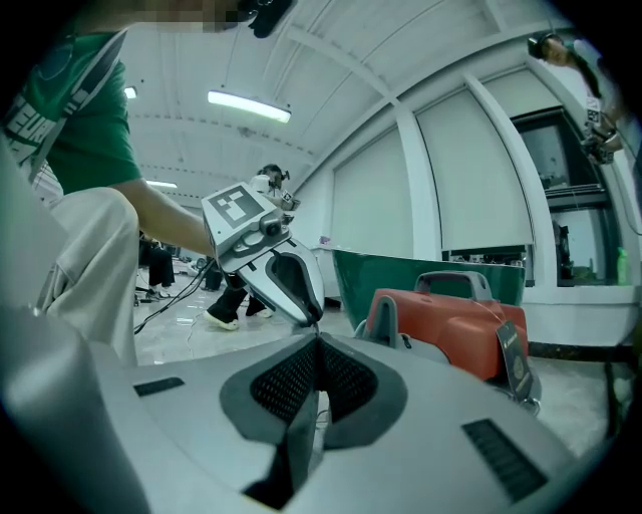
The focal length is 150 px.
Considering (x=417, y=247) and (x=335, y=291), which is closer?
(x=417, y=247)

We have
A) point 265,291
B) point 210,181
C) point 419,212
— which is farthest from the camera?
point 210,181

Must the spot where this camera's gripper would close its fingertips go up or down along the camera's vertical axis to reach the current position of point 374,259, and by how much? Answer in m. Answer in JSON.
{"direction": "up", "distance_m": 0.055}

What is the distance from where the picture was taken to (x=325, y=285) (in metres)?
1.759

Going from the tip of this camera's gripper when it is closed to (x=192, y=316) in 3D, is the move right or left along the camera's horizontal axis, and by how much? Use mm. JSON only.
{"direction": "left", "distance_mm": 1077}

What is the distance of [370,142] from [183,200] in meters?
6.133

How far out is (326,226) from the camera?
264.9 cm

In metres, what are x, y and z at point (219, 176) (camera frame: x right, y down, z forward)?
(-2.819, -2.342, 3.468)

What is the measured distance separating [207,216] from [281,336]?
1.015 m

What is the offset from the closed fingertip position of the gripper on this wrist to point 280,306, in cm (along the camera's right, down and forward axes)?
(-3.4, -0.4, 4.5)

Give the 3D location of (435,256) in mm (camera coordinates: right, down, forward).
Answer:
(958, -28, 1079)

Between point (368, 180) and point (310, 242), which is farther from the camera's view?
point (310, 242)

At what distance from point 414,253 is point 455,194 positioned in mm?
684

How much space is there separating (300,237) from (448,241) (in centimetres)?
280.5

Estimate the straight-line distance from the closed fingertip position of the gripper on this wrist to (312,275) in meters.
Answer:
0.084

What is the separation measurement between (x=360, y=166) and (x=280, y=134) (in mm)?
1591

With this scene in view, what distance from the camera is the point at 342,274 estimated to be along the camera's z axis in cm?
95.5

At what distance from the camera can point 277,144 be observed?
2415mm

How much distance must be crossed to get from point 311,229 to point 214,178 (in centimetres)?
331.7

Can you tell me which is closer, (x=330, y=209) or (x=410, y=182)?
(x=410, y=182)

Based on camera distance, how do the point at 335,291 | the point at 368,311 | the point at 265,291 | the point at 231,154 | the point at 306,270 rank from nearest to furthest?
the point at 265,291 < the point at 306,270 < the point at 368,311 < the point at 335,291 < the point at 231,154

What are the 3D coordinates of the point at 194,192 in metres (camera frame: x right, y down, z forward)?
(-4.281, -2.302, 4.030)

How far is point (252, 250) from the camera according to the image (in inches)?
6.91

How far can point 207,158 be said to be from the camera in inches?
105.68

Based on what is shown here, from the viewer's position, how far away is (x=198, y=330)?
806mm

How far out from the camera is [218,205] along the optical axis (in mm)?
159

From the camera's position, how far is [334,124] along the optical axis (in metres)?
2.033
